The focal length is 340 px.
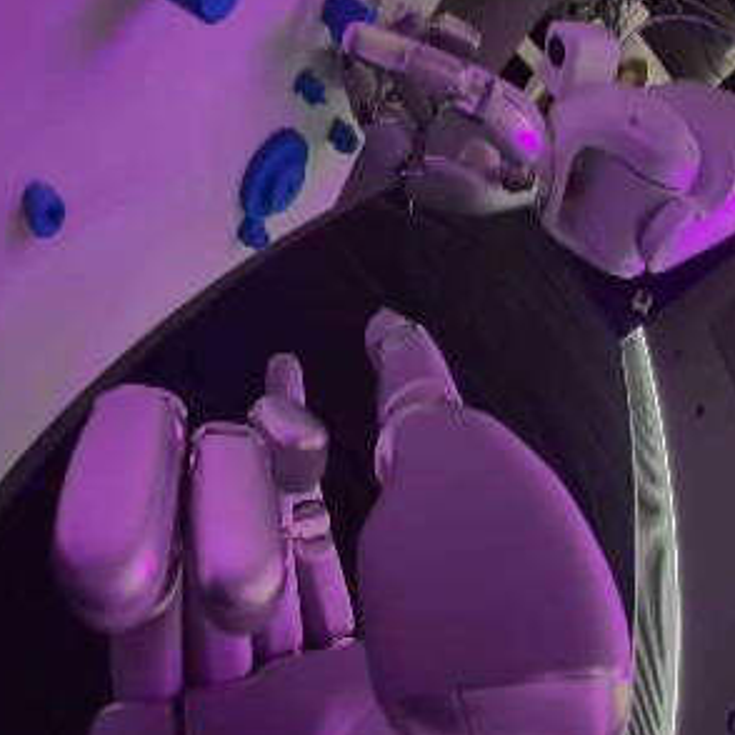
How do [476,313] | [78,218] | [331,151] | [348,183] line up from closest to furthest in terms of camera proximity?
[78,218] < [331,151] < [348,183] < [476,313]

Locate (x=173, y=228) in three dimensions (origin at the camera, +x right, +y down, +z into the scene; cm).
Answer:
(-11.6, -7.3, 18.2)

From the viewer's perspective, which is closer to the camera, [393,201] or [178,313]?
[178,313]

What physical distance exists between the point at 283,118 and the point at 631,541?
5.837 ft

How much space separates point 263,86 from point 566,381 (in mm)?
1518

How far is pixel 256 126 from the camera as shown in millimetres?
189

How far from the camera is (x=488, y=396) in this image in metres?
0.99

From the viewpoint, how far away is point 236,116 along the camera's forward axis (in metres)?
0.17

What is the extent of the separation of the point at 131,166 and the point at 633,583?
179.6 centimetres

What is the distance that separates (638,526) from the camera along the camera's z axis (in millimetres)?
1291

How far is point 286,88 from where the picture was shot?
0.19 m

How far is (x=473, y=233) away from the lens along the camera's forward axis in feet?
4.75

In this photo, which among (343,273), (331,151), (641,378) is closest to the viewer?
(331,151)

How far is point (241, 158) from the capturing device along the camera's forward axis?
0.20 m

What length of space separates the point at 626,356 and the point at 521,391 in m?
1.82

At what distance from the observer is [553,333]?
58.29 inches

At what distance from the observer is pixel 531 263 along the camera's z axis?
67.28 inches

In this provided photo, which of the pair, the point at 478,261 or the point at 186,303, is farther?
the point at 478,261

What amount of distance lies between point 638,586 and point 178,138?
6.043 ft

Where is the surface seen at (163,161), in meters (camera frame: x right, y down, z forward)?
(-0.099, -0.087, 0.141)

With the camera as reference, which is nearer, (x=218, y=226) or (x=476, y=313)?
(x=218, y=226)

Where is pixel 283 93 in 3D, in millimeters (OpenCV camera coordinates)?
(-51, -142, 189)

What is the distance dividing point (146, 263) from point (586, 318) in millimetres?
2328
